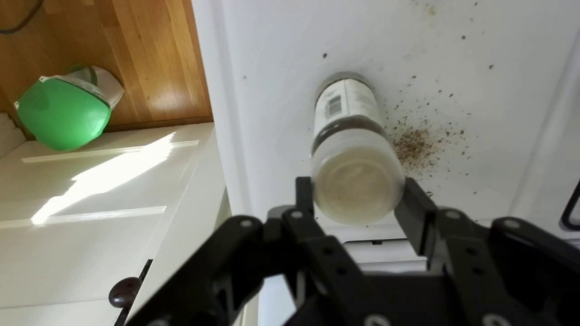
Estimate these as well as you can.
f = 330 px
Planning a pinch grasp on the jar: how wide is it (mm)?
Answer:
40
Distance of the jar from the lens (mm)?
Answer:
154
